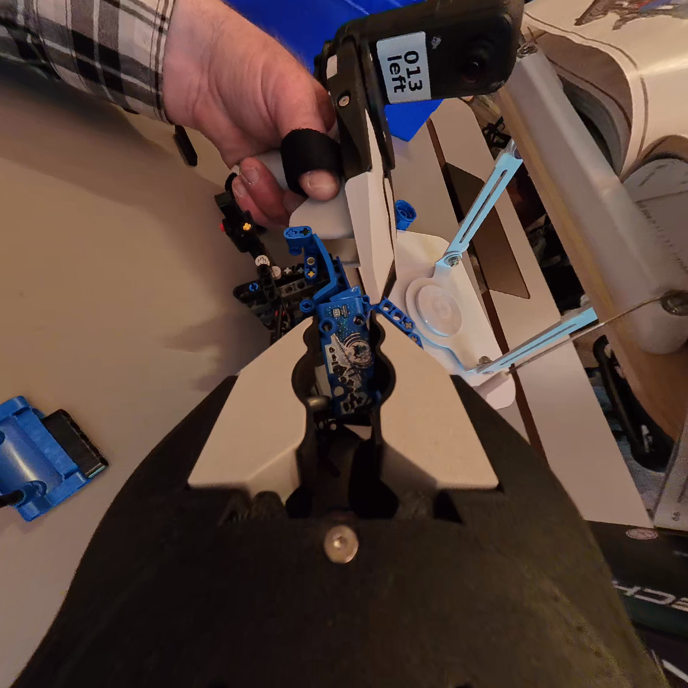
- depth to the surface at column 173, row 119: 19.7 centimeters
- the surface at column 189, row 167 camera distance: 25.5 centimeters
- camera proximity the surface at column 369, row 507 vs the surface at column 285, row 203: the surface at column 369, row 507
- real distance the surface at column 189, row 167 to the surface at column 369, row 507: 30.7 centimeters
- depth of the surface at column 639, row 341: 13.3 centimeters
